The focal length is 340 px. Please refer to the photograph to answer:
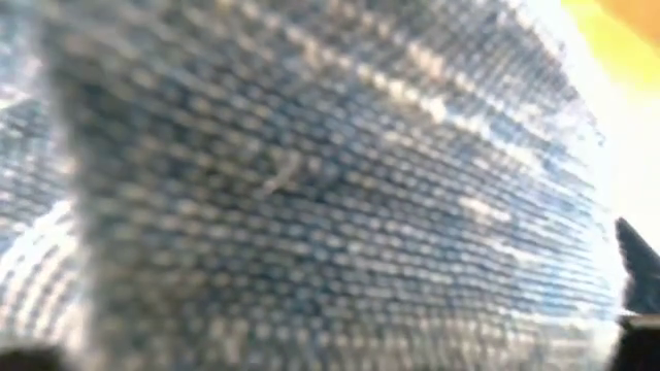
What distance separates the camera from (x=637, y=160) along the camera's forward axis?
0.28m

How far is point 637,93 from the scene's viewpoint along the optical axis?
30.2 centimetres
